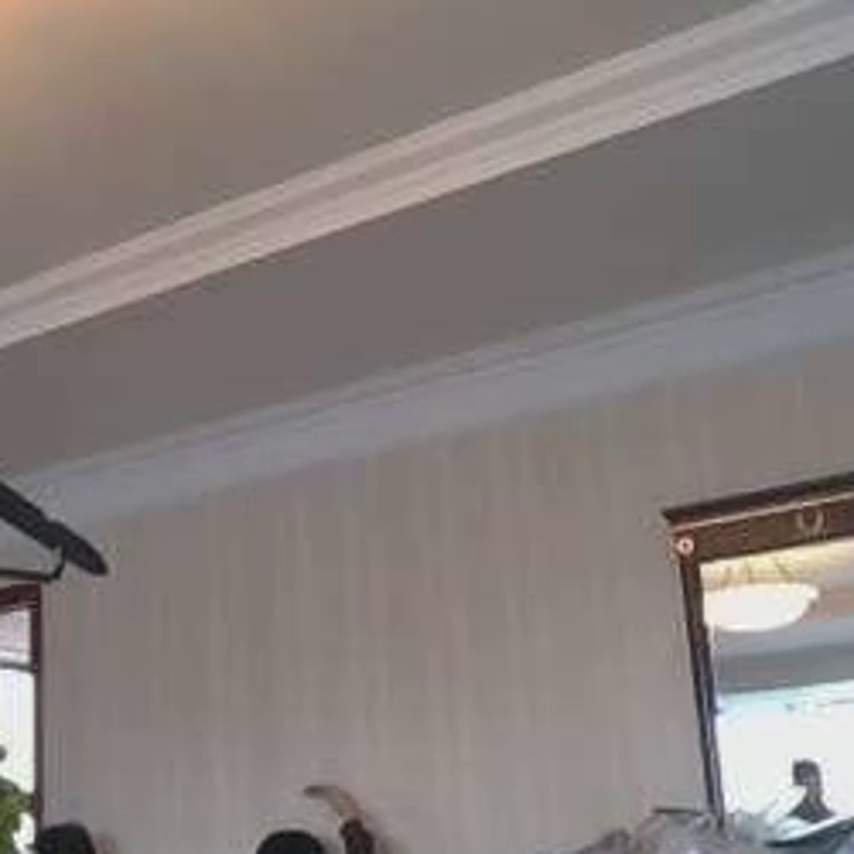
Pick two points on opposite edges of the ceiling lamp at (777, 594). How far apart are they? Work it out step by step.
Physical span ≈ 28.3 cm
Endpoints: (705, 594), (818, 594)
Span in the image = 818 - 705 = 113 px
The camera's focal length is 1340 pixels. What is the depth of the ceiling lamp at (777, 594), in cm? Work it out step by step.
Distance from the camera = focal length · physical span / span in the image = 1340 · 28.3 / 113 = 335.6 cm
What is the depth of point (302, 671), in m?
4.291
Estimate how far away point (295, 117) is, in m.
3.056
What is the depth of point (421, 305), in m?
3.744
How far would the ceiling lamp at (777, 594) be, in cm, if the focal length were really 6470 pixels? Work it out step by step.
Distance from the camera = focal length · physical span / span in the image = 6470 · 28.3 / 113 = 1620.4 cm
